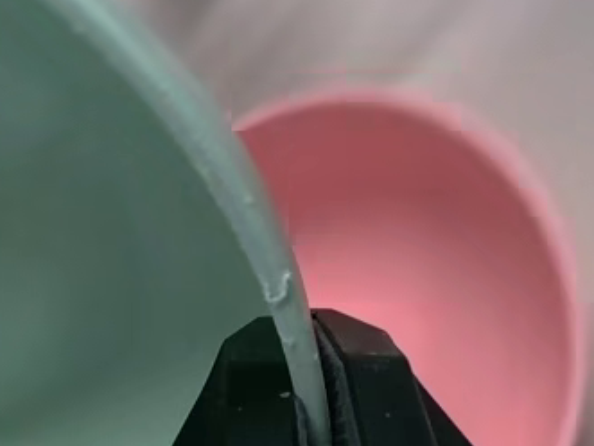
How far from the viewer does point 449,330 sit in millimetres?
208

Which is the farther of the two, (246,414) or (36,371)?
(36,371)

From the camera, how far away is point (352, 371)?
0.07 m

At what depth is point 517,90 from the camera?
0.23 m

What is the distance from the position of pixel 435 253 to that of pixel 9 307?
0.13 meters

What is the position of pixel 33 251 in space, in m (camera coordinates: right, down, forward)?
(-0.044, 0.005, 0.115)

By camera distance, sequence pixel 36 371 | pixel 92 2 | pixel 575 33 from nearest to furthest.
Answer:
pixel 92 2
pixel 36 371
pixel 575 33

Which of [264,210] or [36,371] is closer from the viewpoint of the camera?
[264,210]

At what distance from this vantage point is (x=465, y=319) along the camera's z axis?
0.20 m

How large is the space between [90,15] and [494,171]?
5.03 inches

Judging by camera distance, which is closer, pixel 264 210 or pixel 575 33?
pixel 264 210

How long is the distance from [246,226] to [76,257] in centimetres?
5.4

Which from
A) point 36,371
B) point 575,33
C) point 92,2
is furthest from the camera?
point 575,33

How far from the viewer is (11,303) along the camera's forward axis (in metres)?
0.12

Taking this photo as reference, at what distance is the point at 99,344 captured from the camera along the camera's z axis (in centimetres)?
11.7

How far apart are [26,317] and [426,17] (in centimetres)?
17.7

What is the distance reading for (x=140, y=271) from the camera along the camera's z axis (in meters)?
0.11

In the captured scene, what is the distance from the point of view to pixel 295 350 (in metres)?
0.07

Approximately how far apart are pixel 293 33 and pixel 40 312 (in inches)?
7.17

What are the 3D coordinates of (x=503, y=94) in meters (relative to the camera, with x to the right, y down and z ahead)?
(0.063, -0.039, 0.227)

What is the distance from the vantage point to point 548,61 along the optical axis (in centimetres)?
22.3

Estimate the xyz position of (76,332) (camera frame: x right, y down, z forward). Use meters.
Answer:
(-0.038, 0.019, 0.118)
